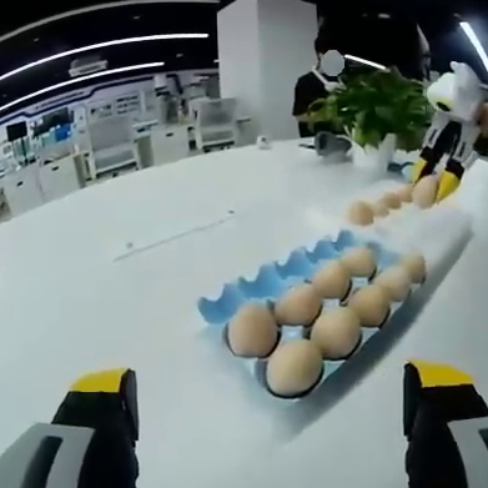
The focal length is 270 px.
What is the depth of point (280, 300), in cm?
24.0
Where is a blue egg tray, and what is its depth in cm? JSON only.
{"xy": [277, 276], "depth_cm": 29.6}
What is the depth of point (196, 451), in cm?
15.6
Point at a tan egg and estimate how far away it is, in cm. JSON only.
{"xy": [300, 305], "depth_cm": 22.9}
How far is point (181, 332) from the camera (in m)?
0.265
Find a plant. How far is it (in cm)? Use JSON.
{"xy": [380, 104], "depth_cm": 59.0}
